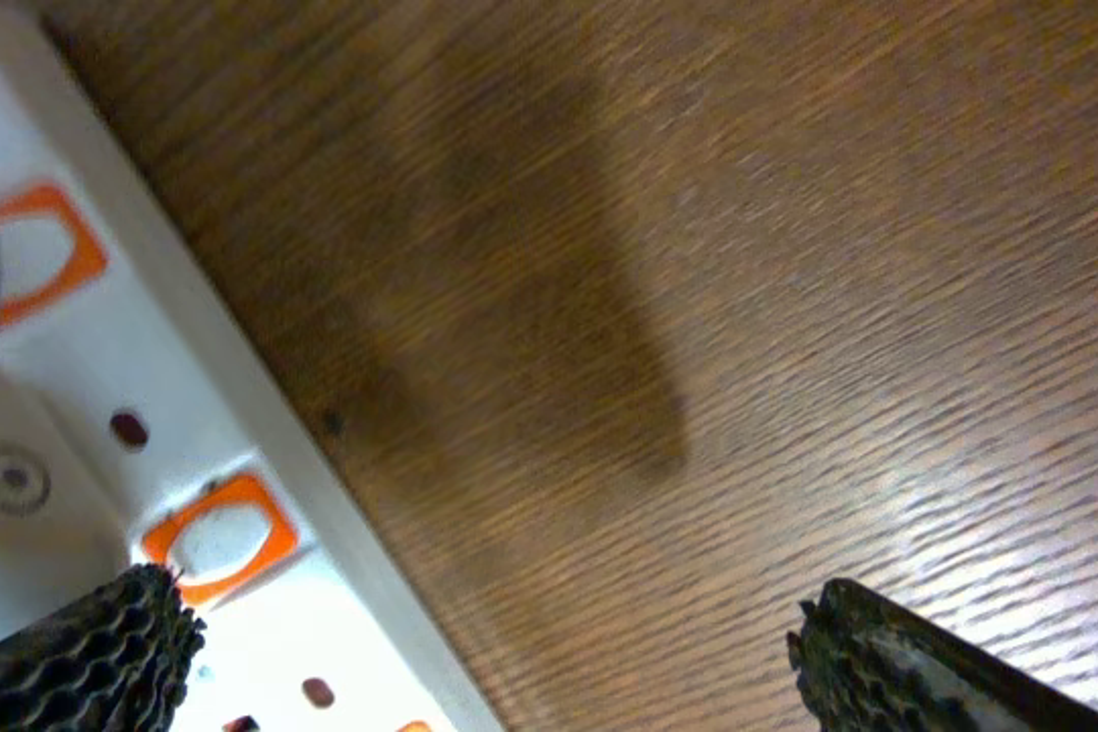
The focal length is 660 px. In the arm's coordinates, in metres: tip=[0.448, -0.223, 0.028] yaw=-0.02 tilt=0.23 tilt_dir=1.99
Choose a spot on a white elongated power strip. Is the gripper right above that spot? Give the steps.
White elongated power strip: at (45, 497)
Going straight down, the gripper lands at: (520, 500)
Error right in the image ~ -0.064 m
Error up in the image ~ 0.015 m
Image right, in the arm's axes = (cos(yaw), sin(yaw)) = (cos(-0.02), sin(-0.02)) = (1.000, -0.020)
Image up, in the arm's axes = (-sin(yaw), cos(yaw)) = (0.020, 1.000)
Move = error right * image right + error up * image up = -0.064 * (1.000, -0.020) + 0.015 * (0.020, 1.000) = (-0.064, 0.016) m
New position = tip + move = (0.448, -0.223) + (-0.064, 0.016) = (0.384, -0.207) m
Length of the move = sqrt((-0.064)**2 + 0.016**2) = 0.066 m
Lined up (within 0.02 m)? 0.066 >= 0.02, so no
